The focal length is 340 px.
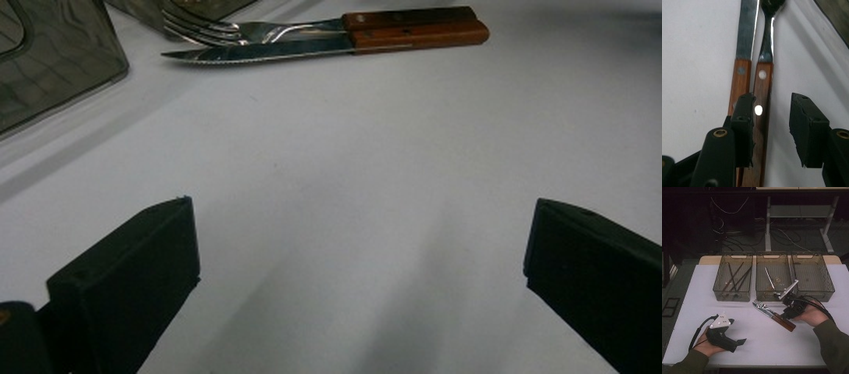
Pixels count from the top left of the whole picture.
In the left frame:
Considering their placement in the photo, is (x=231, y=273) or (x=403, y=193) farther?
(x=403, y=193)

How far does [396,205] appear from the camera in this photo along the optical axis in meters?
0.147

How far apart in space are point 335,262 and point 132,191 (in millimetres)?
87

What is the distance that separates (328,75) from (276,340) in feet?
0.466

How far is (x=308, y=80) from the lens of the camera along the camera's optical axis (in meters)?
0.189

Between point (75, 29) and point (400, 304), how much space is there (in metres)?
0.178

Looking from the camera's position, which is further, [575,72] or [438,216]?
[575,72]

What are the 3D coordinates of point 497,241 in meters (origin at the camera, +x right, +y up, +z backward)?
(0.070, -0.023, -0.142)

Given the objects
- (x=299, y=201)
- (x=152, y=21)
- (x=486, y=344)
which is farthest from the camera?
(x=152, y=21)

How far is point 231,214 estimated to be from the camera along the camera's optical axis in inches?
5.35

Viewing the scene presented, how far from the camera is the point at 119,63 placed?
17.1 cm

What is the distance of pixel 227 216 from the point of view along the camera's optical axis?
13.5cm

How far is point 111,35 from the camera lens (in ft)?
0.529

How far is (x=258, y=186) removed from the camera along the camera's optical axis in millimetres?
145

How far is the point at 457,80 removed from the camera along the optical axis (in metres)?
0.205

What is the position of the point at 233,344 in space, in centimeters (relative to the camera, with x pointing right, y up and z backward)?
(-3.1, -5.1, -10.9)

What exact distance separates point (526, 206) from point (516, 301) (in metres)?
0.048
